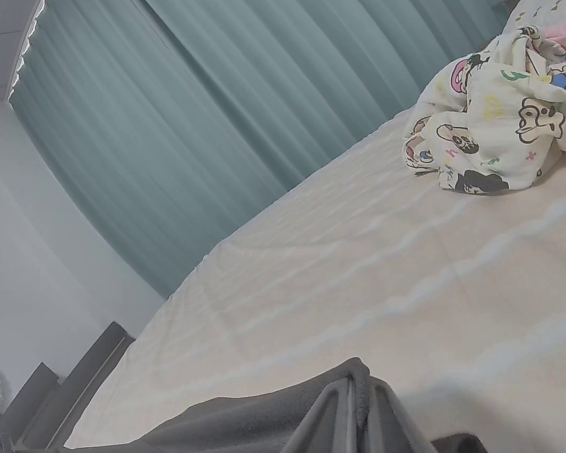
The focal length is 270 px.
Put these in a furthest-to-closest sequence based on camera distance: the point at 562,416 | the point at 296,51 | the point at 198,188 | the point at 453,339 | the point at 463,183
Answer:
the point at 198,188 → the point at 296,51 → the point at 463,183 → the point at 453,339 → the point at 562,416

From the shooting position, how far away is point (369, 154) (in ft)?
2.239

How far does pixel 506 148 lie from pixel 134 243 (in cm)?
255.1

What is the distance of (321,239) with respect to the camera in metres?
0.412

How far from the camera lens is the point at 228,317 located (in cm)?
43.3

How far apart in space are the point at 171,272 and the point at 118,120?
1.242m

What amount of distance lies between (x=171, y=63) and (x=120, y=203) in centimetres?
113.4

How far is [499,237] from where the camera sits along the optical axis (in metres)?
0.149

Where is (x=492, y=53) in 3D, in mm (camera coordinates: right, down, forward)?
(171, -156, 170)

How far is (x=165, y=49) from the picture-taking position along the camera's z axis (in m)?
1.449

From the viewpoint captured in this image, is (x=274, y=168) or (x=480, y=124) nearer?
(x=480, y=124)

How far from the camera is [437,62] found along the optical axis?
3.605 feet

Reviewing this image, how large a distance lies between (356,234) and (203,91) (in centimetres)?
152.4

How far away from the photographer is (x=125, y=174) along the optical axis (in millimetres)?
1947

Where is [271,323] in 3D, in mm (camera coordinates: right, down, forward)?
(-15, 108, 305)

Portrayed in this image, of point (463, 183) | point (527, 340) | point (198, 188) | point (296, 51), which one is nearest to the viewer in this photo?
point (527, 340)

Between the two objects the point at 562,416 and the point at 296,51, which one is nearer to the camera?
the point at 562,416

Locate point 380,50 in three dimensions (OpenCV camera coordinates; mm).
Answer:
(436, -869, 1158)

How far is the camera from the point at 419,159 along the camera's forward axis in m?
0.314

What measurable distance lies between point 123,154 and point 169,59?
2.450 ft

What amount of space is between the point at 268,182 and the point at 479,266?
154.8 centimetres

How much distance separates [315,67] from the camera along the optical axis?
1.290 m

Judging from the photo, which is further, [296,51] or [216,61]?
[216,61]
